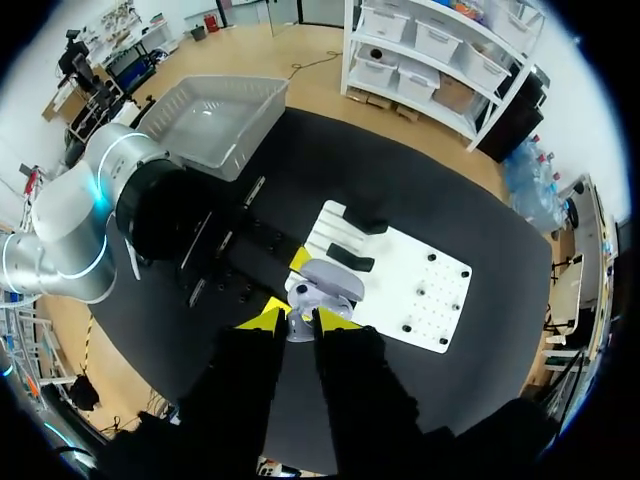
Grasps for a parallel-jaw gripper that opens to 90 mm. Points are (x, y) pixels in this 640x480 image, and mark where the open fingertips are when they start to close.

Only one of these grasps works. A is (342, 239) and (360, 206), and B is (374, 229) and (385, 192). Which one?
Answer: A

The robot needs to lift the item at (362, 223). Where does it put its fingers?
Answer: [[341, 206], [382, 245]]

